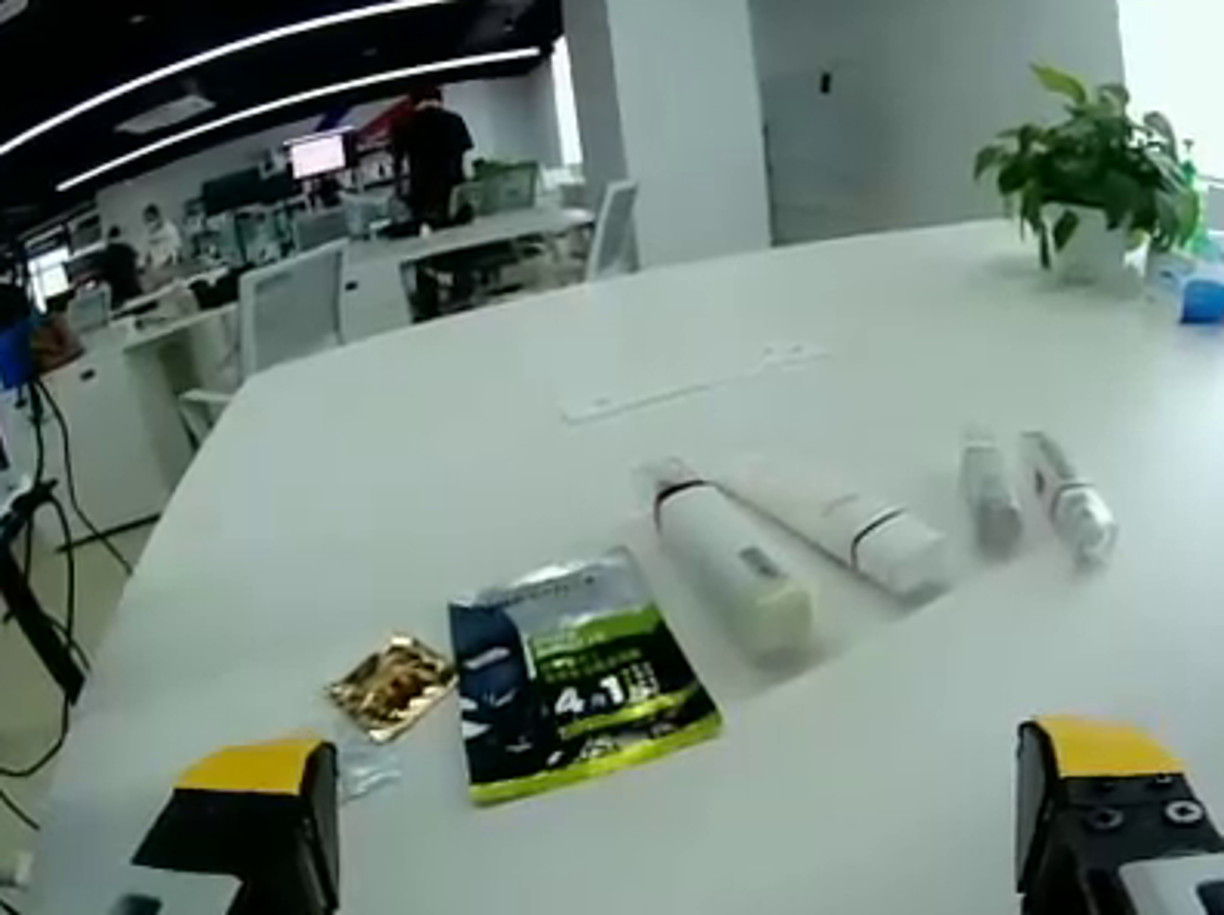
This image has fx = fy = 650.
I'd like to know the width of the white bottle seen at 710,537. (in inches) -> 1.8
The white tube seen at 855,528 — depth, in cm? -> 35.8
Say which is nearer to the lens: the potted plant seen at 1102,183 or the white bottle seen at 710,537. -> white bottle
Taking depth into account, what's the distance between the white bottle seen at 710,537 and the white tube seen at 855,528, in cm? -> 8.3
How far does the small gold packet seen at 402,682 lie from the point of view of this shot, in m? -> 0.314
